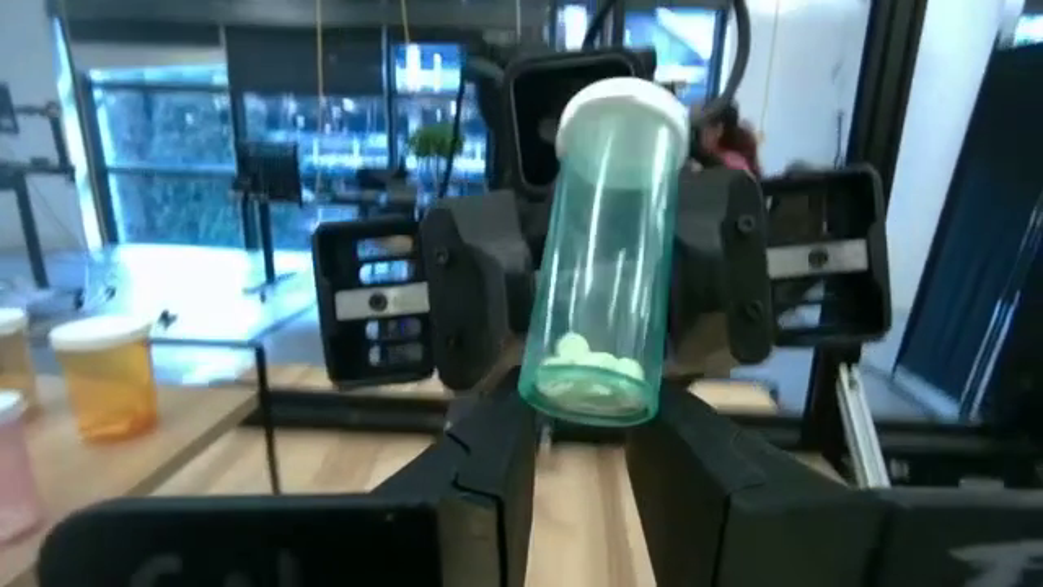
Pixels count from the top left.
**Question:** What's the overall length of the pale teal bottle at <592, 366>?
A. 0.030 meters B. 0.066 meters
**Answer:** B

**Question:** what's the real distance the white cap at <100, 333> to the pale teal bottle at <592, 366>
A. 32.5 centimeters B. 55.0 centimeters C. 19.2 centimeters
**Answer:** A

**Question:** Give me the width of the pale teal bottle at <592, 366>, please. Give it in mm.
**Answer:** 23 millimeters.

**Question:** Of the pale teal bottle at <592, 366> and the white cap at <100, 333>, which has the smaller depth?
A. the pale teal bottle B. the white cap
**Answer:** A

